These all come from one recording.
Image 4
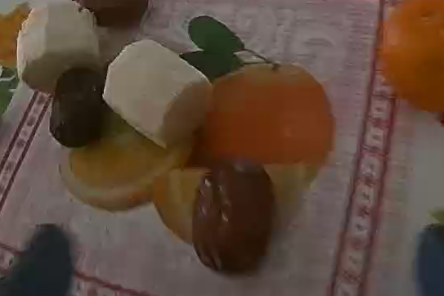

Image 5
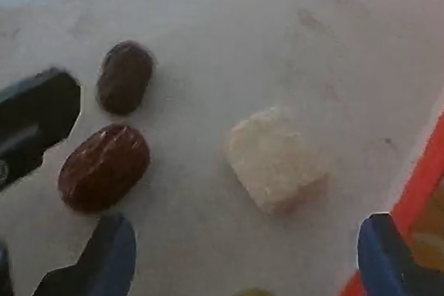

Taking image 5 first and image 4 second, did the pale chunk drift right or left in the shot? Left
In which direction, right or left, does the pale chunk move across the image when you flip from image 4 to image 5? Right
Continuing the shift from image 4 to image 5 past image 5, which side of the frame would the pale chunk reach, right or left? Right
